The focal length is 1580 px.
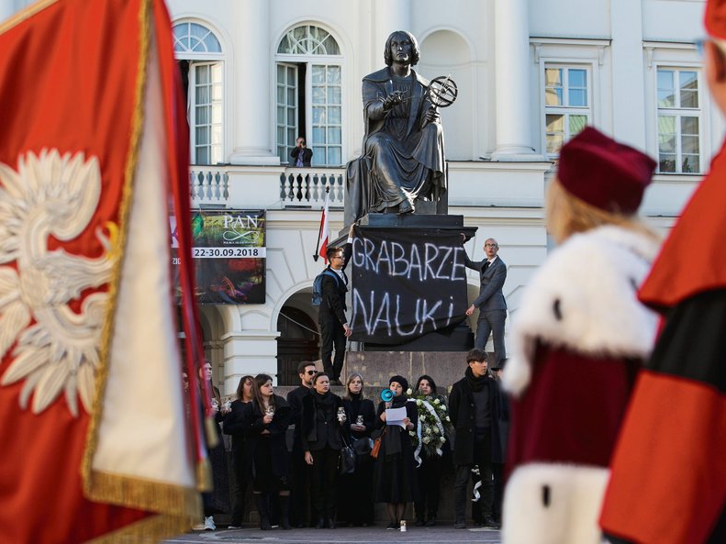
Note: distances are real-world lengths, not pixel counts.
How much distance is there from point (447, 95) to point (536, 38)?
21040mm

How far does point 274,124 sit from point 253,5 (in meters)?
2.71

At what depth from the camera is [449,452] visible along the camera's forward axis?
14931mm

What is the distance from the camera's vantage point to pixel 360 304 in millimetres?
16360

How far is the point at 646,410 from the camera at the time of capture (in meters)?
3.09

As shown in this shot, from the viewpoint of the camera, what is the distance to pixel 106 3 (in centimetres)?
513

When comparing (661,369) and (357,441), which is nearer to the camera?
(661,369)

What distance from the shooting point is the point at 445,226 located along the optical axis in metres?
16.6

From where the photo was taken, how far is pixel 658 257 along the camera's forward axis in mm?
3198

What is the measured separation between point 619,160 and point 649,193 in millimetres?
32780

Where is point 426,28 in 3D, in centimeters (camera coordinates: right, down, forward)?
(148, -569, 3693)

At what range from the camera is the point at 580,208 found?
176 inches

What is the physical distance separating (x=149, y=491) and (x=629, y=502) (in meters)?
1.96

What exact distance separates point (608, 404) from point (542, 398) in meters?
0.17

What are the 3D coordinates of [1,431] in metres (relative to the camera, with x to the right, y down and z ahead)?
(-1.11, 0.49, 4.85)

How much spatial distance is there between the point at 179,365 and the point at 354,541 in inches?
293

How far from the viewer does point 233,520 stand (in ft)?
47.6

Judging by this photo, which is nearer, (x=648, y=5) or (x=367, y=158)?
(x=367, y=158)

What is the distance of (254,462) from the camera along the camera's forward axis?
14267 mm

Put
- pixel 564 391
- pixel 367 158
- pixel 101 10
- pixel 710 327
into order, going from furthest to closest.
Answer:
pixel 367 158, pixel 101 10, pixel 564 391, pixel 710 327

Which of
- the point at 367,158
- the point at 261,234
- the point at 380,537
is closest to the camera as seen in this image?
the point at 380,537

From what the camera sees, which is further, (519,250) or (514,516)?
(519,250)

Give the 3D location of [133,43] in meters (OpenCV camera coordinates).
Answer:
(-0.73, -0.73, 5.04)
